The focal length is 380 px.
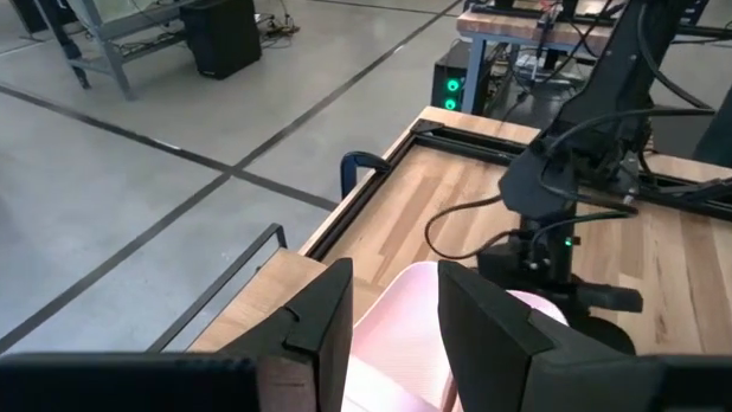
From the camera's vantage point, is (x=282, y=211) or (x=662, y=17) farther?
(x=282, y=211)

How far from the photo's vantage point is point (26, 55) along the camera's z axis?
12.544 feet

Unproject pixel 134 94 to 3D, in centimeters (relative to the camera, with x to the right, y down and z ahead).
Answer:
(-190.9, -92.1, 314.8)

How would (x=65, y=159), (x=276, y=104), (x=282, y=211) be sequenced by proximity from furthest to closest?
(x=276, y=104), (x=65, y=159), (x=282, y=211)

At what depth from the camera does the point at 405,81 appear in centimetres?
325.3

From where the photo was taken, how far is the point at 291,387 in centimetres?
4.2

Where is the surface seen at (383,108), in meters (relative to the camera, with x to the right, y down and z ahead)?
(0.128, -0.732, 2.892)

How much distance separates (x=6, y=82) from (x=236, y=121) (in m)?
2.353

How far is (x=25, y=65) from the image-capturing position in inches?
143.00

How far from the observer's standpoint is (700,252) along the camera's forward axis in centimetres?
59.9

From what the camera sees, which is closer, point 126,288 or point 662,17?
point 662,17

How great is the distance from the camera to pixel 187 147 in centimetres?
253.8

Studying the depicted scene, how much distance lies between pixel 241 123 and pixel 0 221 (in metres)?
1.448

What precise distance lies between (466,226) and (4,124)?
142.21 inches

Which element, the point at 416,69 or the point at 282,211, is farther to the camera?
the point at 416,69

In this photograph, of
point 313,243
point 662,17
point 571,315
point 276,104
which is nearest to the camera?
point 662,17

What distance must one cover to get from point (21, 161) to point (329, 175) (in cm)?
200.7

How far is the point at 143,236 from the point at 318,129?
50.96 inches

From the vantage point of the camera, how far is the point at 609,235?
635 millimetres

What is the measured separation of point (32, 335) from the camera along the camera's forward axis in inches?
58.84

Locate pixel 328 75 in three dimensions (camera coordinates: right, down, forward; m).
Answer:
(-0.327, -1.144, 3.370)

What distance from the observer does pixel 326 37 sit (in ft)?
13.573

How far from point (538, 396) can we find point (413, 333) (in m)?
0.272
